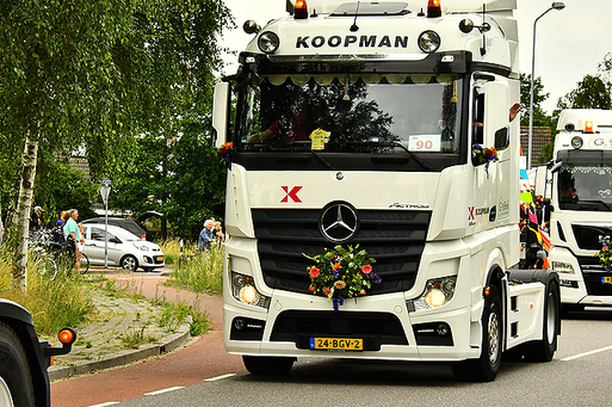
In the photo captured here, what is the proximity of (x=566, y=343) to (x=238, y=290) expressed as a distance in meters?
6.92

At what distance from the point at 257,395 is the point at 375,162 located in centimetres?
237

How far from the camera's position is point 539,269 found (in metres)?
14.1

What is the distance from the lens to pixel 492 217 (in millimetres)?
11283

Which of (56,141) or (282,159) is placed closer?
(282,159)

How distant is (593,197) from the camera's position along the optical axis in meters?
19.7

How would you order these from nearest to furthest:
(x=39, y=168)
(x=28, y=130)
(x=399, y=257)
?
(x=399, y=257)
(x=28, y=130)
(x=39, y=168)

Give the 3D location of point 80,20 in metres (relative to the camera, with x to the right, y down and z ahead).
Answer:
(-2.22, -1.79, 11.00)

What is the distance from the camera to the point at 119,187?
62713mm

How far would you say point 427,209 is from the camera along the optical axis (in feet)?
33.4

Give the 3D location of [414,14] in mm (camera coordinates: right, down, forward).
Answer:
(1097, -1904, 11266)

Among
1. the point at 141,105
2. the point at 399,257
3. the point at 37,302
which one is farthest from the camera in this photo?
the point at 141,105

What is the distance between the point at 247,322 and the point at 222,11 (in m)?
12.9

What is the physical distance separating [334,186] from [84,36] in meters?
2.98

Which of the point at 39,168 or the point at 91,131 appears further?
the point at 39,168

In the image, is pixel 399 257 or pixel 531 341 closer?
pixel 399 257

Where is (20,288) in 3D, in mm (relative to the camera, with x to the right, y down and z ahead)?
(-4070, 1208, 16068)

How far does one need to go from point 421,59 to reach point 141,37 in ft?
25.4

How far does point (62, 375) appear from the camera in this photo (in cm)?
1146

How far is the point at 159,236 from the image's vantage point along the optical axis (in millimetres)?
64484

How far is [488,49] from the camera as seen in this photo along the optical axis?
11.1 meters

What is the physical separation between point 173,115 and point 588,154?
24.7 feet

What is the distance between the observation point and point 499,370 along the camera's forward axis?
12544mm
